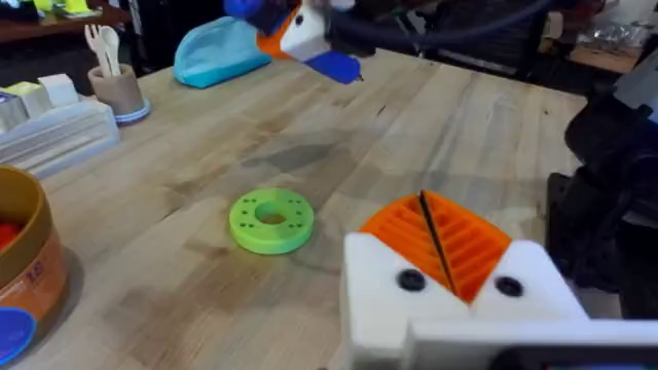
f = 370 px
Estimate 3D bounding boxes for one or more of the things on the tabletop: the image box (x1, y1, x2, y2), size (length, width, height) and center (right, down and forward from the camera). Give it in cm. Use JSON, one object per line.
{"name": "green plastic ring", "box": [229, 188, 315, 255], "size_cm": [8.5, 8.0, 2.0], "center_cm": [-6.1, 4.1, 39.5]}

